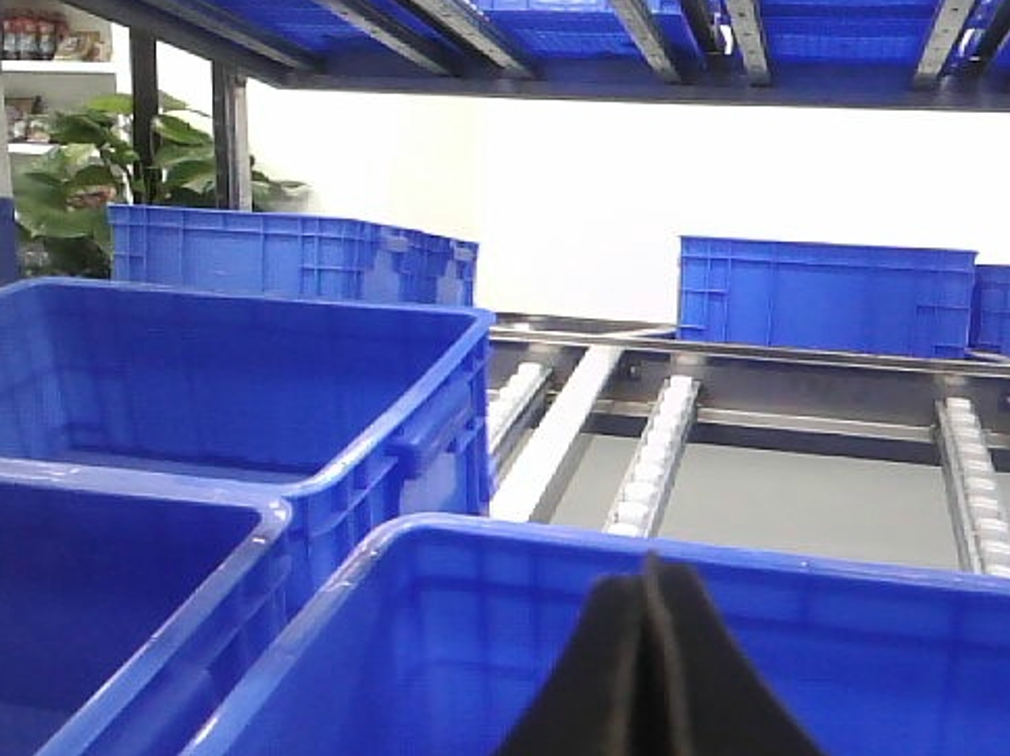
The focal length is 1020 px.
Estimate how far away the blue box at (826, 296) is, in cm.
146.2
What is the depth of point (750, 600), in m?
0.491
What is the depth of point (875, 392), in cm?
114.7
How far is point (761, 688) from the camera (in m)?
0.087
